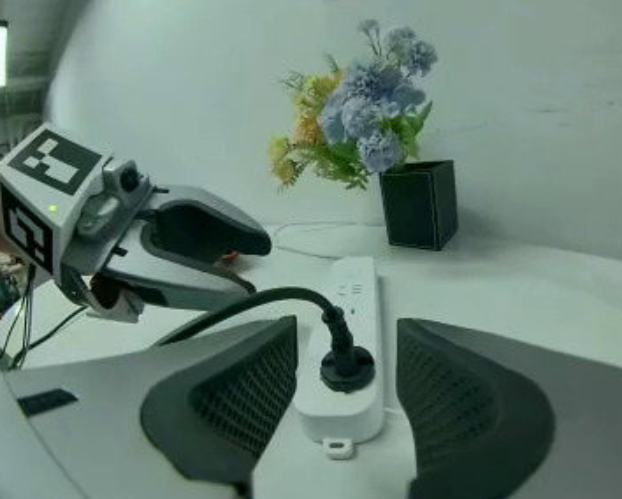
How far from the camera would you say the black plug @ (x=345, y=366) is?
I'd estimate 17.0 centimetres.

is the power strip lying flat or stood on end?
lying flat

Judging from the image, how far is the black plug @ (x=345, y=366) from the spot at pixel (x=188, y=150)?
Close to 88.2 centimetres.

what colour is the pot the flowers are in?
The flower pot is black.

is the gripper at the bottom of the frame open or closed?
It's open, with a gap between the two fingers.

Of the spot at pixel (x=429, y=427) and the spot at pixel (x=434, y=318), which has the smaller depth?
Closer: the spot at pixel (x=429, y=427)

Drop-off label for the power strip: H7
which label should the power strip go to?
It should go to H7.

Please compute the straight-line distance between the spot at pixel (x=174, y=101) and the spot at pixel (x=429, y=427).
Looks like 103.3 centimetres.

